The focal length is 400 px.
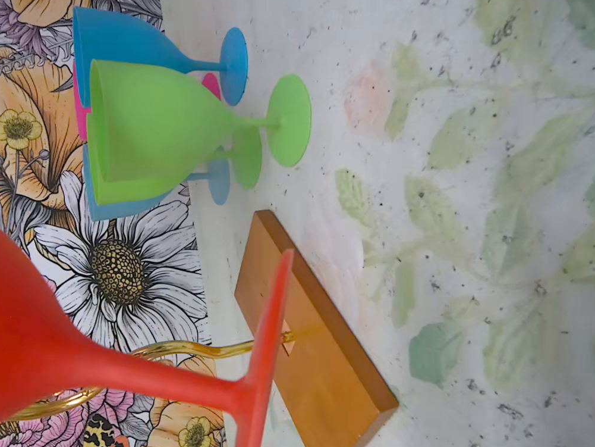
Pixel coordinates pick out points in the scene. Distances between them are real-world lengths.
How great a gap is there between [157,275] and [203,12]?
1.211 ft

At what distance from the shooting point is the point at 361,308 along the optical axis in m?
0.315

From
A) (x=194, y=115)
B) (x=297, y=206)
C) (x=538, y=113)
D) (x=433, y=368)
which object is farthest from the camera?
(x=297, y=206)

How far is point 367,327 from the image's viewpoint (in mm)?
310

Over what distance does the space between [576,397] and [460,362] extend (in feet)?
0.190

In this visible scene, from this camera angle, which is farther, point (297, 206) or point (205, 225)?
point (205, 225)

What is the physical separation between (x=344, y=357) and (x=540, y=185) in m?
0.165

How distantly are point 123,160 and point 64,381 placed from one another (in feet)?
0.685

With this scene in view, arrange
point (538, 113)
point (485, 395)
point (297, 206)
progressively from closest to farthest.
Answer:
point (538, 113)
point (485, 395)
point (297, 206)

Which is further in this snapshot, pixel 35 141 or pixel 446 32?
pixel 35 141

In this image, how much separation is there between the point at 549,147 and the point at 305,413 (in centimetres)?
26.5

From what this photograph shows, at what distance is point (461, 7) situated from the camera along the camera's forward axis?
23.3cm

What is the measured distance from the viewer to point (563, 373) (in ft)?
0.661

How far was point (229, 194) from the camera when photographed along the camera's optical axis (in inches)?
20.09

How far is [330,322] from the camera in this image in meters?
0.323

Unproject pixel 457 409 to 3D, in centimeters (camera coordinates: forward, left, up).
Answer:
(24.9, -9.3, -10.5)

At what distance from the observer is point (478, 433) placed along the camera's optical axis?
23.9 centimetres

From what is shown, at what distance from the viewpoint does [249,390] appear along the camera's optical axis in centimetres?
8.0

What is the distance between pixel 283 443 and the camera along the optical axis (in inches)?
17.45

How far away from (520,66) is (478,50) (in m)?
0.024

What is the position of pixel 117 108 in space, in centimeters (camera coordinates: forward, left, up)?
(25.8, 12.0, 7.1)

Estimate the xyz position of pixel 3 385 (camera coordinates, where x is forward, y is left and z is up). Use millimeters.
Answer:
(83, 69, -36)

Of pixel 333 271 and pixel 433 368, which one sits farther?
pixel 333 271
